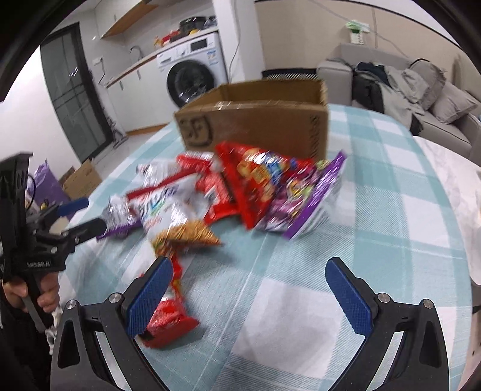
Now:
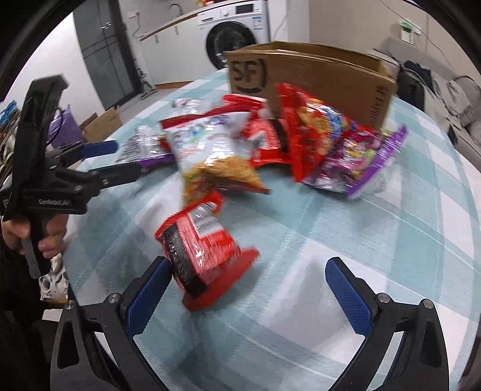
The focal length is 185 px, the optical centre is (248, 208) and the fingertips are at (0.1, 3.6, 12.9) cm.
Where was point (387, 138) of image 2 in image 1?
[324, 171]
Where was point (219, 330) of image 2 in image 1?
[201, 362]
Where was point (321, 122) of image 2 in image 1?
[259, 172]
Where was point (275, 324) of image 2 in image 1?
[249, 352]
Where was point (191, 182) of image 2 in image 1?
[158, 249]
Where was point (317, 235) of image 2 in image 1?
[272, 273]
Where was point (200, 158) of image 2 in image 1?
[160, 228]
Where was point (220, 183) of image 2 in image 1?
[181, 245]
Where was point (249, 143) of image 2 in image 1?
[204, 199]
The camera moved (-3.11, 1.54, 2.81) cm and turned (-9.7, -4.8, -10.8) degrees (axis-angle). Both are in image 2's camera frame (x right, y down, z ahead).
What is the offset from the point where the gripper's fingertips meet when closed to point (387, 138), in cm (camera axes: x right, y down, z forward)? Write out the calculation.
Same point in image 1: (324, 171)
Lens distortion: too large to triangulate
Depth ≈ 12.4 cm
Right of the camera ≈ 12.5 cm
Down from the camera ≈ -6.3 cm
Offset = (right, down, depth) − fingertips = (12.5, -6.3, 12.4) − (0.1, 3.6, 12.9) = (12.4, -9.9, -0.5) cm
Between the fingers? no
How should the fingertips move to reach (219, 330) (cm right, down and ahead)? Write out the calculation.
Same point in image 1: (201, 362)
Lens distortion: too large to triangulate
Depth ≈ 11.4 cm
Right of the camera ≈ -2.2 cm
Down from the camera ≈ 9.0 cm
Offset = (right, down, depth) − fingertips = (-2.2, 9.0, 11.4) − (0.1, 3.6, 12.9) = (-2.3, 5.4, -1.5) cm
Between the fingers? no
